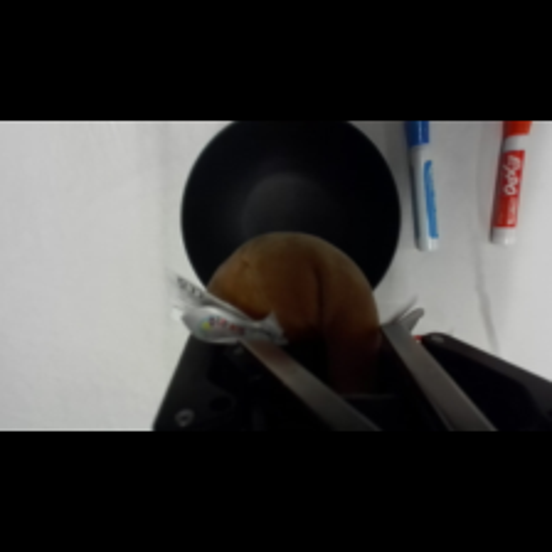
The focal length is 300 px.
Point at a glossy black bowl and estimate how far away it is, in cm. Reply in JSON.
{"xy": [328, 181], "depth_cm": 27.8}
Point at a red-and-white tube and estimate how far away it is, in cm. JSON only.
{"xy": [516, 134], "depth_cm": 25.6}
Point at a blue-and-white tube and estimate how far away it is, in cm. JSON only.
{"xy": [417, 136], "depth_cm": 25.8}
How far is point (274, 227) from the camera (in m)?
0.294
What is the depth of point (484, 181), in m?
0.272
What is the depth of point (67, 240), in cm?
31.8
